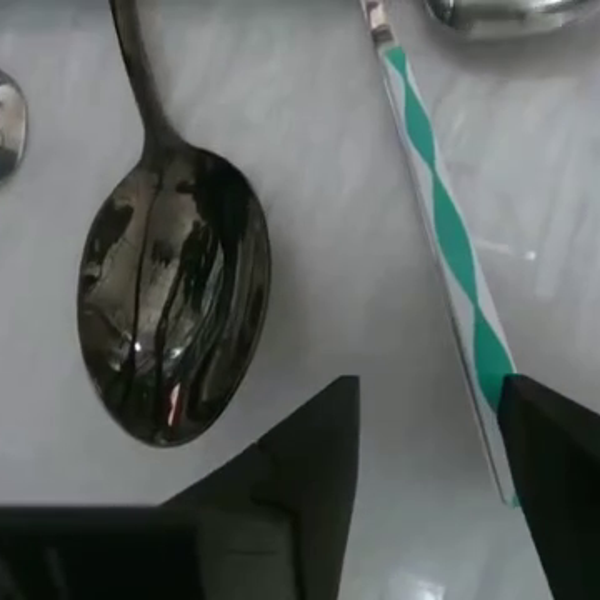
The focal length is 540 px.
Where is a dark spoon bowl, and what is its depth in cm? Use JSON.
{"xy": [172, 299], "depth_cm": 9.7}
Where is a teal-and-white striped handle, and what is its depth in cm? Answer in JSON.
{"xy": [449, 225], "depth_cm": 12.0}
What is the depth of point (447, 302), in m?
0.12
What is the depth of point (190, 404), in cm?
9.6
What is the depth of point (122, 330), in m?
0.10
